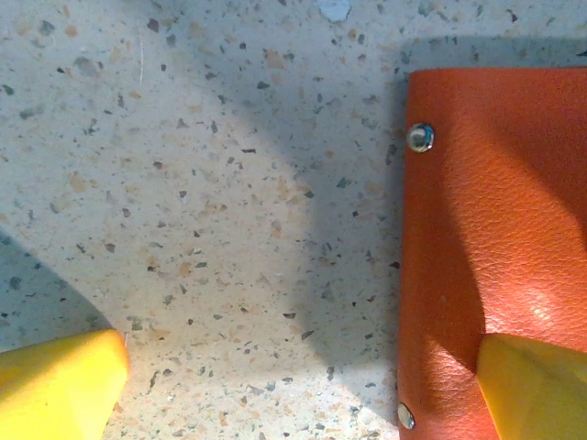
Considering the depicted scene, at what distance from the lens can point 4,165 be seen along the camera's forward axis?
79mm

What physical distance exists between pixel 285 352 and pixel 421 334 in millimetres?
36

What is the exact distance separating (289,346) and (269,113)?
2.41 inches

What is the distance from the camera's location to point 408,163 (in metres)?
0.085

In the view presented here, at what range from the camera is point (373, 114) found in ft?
0.281

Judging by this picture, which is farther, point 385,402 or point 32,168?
point 385,402

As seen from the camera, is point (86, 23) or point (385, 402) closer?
point (86, 23)

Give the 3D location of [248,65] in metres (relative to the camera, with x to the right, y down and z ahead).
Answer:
(-0.010, -0.035, 0.080)

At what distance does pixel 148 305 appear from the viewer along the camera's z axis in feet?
0.296

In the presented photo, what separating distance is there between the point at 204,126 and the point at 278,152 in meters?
0.018

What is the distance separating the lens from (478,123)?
0.077 meters

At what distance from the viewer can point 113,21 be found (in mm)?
75

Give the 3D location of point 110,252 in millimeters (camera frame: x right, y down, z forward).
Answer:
(-44, 8, 86)

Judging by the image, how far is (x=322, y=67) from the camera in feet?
0.270

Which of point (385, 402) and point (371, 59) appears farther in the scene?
point (385, 402)

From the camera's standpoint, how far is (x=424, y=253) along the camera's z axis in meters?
0.086

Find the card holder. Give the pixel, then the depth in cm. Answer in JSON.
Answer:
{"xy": [494, 228], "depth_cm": 8.3}

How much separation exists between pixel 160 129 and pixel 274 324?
2.22 inches
